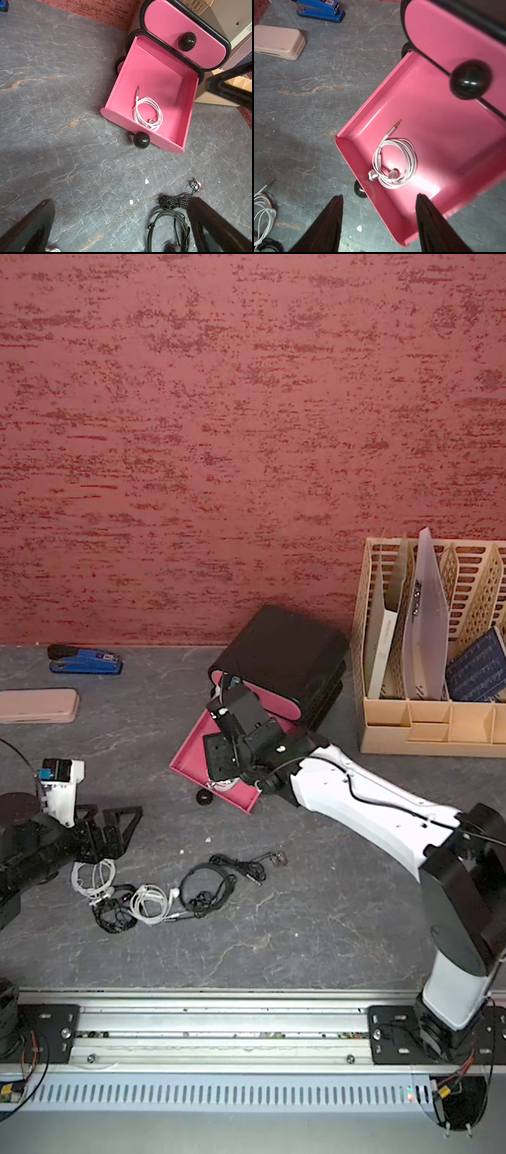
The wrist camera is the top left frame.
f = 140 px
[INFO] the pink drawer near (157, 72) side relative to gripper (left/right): right
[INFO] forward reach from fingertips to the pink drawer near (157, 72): 28.2 centimeters
